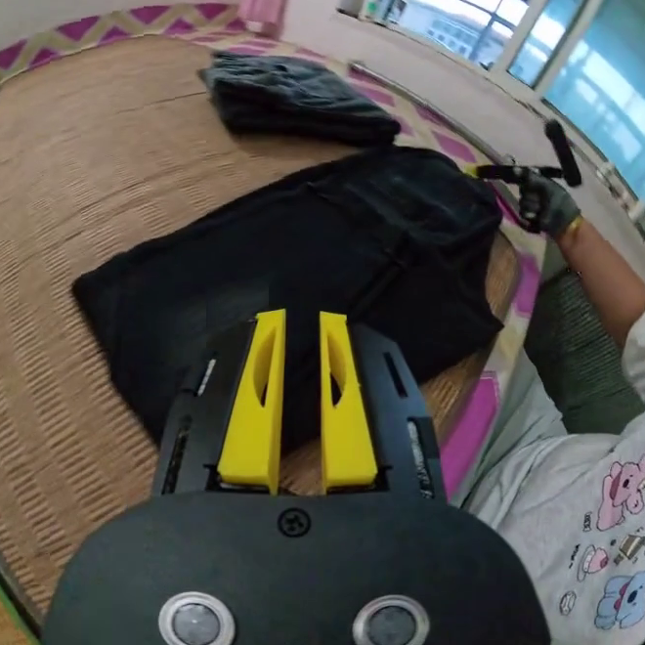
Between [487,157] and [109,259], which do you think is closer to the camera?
[109,259]

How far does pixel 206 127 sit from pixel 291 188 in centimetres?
22.0

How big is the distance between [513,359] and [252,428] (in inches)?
15.85

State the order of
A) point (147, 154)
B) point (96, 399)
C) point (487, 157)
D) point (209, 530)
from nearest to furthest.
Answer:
point (209, 530), point (96, 399), point (147, 154), point (487, 157)

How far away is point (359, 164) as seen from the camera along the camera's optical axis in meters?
0.399

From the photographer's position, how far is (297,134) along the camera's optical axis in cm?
41.0

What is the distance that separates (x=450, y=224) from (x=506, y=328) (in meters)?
0.180

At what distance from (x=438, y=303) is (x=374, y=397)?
10.08 inches

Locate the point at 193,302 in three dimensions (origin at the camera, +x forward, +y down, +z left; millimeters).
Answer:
(227, -17, 115)

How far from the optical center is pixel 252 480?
61 mm

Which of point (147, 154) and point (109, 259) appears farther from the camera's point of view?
point (147, 154)

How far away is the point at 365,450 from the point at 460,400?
0.845ft

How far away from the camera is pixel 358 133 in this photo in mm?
434

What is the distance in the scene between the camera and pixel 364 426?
2.95 inches

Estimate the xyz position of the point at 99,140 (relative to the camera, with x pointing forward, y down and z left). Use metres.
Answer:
(0.296, -0.299, 0.367)

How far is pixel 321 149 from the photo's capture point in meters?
0.413

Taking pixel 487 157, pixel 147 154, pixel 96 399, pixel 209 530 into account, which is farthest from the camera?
pixel 487 157

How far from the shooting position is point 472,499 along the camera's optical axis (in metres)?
0.351

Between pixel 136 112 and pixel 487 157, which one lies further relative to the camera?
pixel 487 157

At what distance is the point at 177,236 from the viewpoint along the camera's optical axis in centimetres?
25.5

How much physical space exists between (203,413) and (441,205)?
0.451 meters

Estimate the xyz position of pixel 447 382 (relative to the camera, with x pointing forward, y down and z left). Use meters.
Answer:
(0.282, 0.066, -0.137)

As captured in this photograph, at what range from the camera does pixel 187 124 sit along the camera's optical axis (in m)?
0.360
